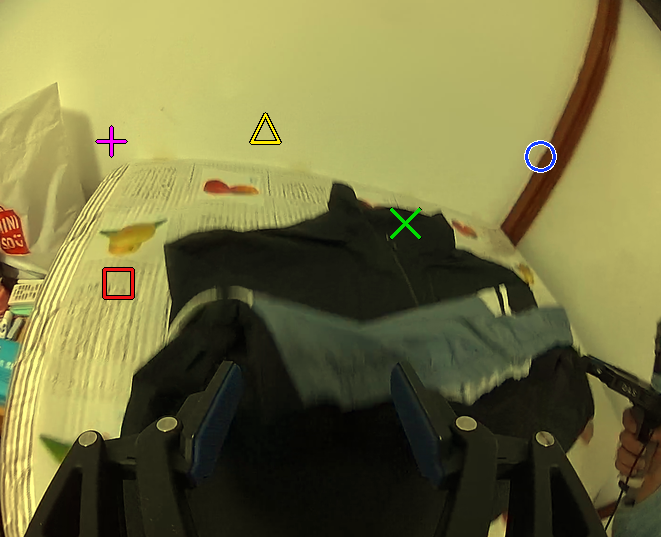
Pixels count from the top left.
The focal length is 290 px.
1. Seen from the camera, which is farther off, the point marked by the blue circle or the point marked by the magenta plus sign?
point marked by the blue circle
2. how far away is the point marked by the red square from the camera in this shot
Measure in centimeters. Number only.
22.7
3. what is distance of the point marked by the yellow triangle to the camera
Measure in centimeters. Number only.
44.4
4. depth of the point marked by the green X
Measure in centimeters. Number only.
44.1
